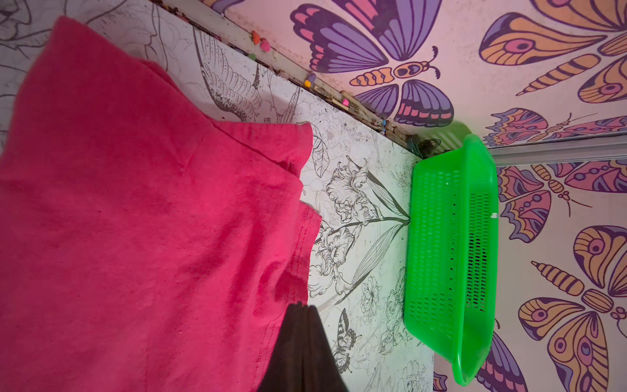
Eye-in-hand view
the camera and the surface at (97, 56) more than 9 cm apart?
Yes.
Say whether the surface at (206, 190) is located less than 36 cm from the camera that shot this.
Yes.
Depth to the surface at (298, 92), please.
23.6 cm from the camera.
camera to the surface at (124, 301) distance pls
That's 14.1 cm.
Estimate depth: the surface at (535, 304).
Maybe 43.0 cm.
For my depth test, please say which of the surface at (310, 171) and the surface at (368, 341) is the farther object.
The surface at (368, 341).
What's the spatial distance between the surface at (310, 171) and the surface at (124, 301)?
It's about 18.5 cm.
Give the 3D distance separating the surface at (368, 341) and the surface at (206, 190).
Looks like 31.6 cm.
